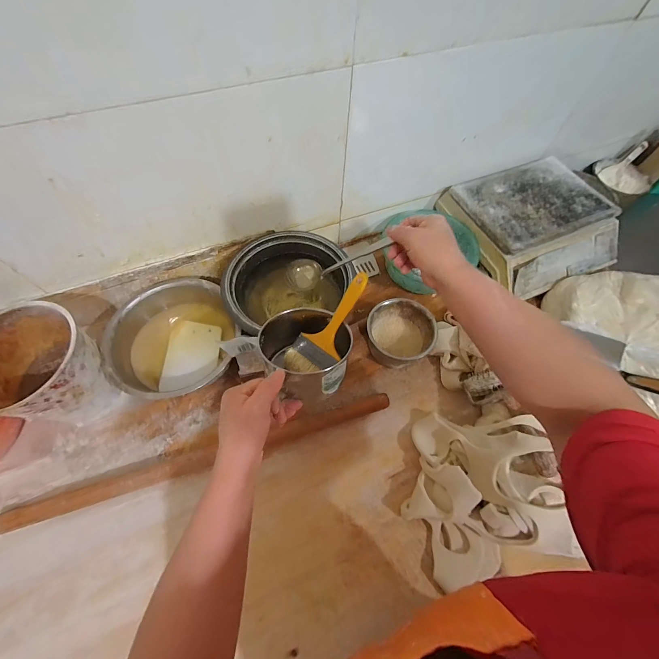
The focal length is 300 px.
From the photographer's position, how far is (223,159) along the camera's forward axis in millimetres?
493

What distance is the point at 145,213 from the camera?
1.663 ft

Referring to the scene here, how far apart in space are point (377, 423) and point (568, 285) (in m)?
0.493

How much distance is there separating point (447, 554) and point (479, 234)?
62.7 centimetres

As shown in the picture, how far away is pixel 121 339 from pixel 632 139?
52.39 inches

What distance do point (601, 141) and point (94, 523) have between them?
1.431 metres

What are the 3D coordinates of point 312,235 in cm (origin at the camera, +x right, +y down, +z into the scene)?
(-3.7, -20.0, 64.5)

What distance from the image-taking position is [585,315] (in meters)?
0.598

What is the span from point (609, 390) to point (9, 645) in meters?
0.844

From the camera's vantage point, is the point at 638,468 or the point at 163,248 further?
the point at 163,248

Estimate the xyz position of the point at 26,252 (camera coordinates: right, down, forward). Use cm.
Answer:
(-47.9, -12.2, 47.8)

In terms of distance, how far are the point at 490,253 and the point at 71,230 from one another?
0.797 metres

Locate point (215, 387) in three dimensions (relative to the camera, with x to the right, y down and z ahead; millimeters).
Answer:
(-227, 115, 598)

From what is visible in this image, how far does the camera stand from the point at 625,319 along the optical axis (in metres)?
0.586

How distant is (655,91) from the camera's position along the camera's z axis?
2.625ft

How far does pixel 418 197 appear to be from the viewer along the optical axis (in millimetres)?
754

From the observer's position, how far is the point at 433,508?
18.55 inches

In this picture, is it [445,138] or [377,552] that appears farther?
[445,138]

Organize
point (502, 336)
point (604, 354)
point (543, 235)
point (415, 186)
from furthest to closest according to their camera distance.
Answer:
1. point (415, 186)
2. point (543, 235)
3. point (604, 354)
4. point (502, 336)

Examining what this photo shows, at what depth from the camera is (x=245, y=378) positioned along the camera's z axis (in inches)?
24.11

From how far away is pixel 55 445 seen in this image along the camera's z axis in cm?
54.7

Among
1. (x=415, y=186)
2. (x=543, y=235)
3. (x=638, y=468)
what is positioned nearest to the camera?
(x=638, y=468)

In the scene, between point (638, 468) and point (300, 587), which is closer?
point (638, 468)
